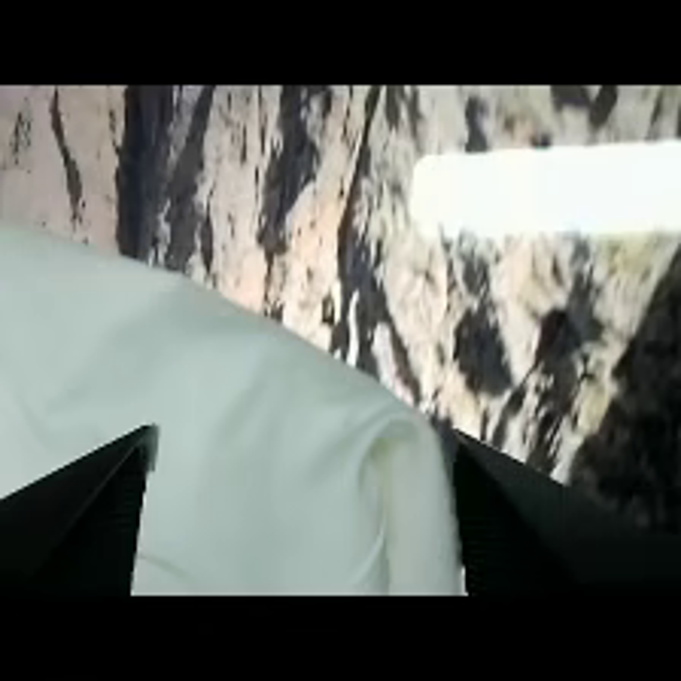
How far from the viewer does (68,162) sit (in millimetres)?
398

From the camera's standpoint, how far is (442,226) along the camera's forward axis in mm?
345

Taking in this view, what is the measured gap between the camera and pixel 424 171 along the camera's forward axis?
1.150 ft

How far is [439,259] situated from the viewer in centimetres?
34.4

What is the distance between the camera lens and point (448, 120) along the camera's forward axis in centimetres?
35.1

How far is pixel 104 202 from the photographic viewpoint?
1.286ft

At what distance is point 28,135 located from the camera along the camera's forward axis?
15.89 inches

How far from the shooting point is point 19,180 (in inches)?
15.86
